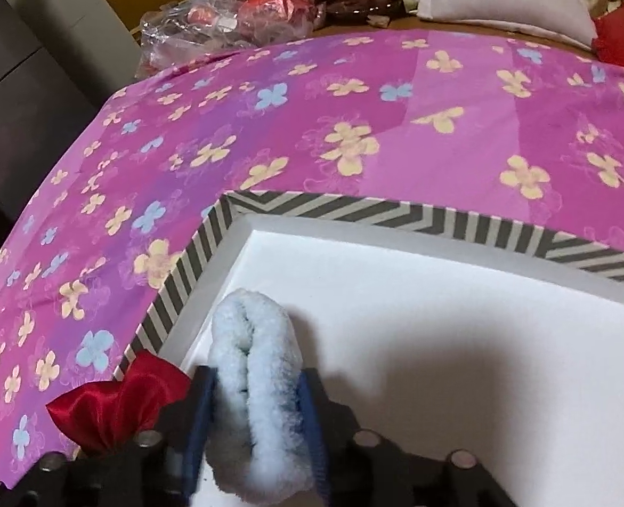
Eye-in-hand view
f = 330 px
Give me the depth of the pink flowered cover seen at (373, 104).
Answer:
about 28.0 cm
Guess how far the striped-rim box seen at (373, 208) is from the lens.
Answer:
about 15.9 cm
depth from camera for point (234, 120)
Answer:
about 33.6 cm
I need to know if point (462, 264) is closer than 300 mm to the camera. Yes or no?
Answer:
yes
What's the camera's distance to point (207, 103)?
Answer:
about 39.9 cm
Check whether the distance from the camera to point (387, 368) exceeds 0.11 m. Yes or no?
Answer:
yes
